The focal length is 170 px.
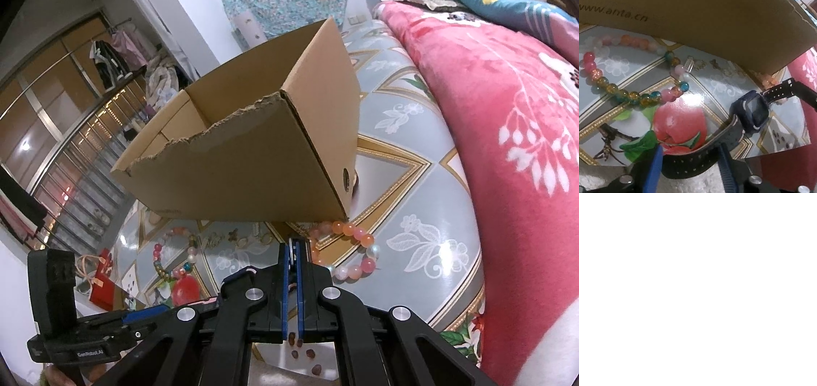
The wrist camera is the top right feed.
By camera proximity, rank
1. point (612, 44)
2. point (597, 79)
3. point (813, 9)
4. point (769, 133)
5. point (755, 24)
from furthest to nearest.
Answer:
point (813, 9), point (769, 133), point (755, 24), point (612, 44), point (597, 79)

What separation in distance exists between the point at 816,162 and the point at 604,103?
353 mm

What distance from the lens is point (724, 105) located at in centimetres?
16.9

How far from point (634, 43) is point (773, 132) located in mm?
192

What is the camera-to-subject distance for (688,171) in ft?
0.37

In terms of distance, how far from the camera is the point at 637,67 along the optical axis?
138 millimetres

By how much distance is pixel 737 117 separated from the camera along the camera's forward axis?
0.15 metres

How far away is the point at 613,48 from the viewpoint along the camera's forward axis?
0.14 meters

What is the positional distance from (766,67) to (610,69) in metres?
0.20

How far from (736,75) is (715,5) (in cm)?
9.5

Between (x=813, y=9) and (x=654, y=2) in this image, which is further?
(x=813, y=9)

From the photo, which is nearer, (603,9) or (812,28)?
(603,9)

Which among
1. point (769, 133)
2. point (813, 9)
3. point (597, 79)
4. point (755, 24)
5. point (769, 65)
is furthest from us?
point (813, 9)

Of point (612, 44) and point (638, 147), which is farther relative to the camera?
point (612, 44)

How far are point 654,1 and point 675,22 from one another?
3.2 centimetres

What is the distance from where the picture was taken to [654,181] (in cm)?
8.2

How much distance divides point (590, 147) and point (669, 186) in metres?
0.07

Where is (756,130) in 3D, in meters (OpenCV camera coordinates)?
(0.061, 0.034, 0.162)

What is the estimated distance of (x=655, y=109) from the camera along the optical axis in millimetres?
129

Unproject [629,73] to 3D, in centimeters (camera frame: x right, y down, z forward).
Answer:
(-5.8, -2.0, 13.1)

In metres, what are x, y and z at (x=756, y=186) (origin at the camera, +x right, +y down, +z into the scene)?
(0.030, 0.044, 0.070)

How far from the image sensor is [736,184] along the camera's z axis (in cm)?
7.4

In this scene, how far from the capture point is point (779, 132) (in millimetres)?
203
